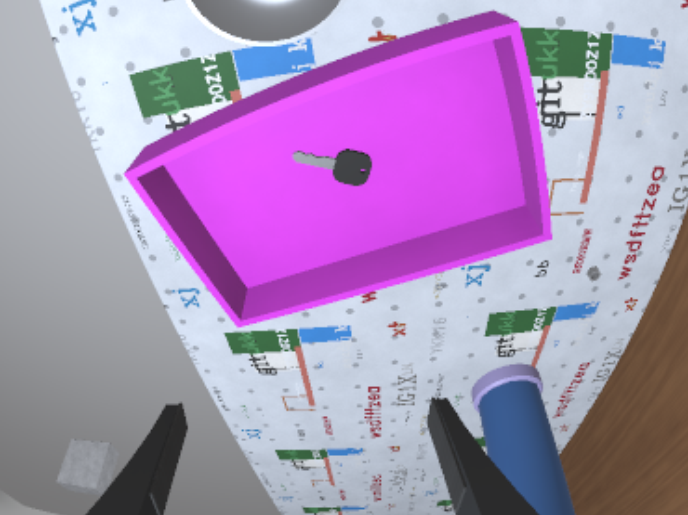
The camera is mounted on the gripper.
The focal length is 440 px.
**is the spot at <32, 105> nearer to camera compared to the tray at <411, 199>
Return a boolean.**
false

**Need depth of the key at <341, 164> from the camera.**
0.316 meters

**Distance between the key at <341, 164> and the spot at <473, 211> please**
0.115 meters

